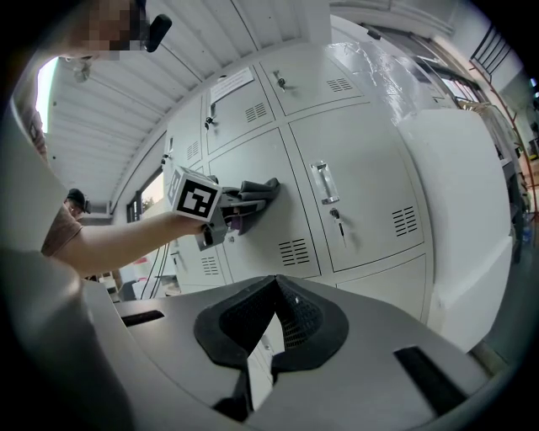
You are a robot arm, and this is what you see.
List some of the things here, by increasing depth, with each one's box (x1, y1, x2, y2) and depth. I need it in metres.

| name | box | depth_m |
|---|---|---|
| white cube with marker | [166, 167, 221, 222] | 0.170 |
| grey metal locker | [290, 104, 424, 271] | 0.259 |
| grey metal locker | [209, 129, 319, 282] | 0.315 |
| grey metal locker | [204, 68, 275, 154] | 0.362 |
| white panel | [171, 236, 225, 291] | 0.407 |
| grey metal locker | [166, 97, 202, 168] | 0.462 |

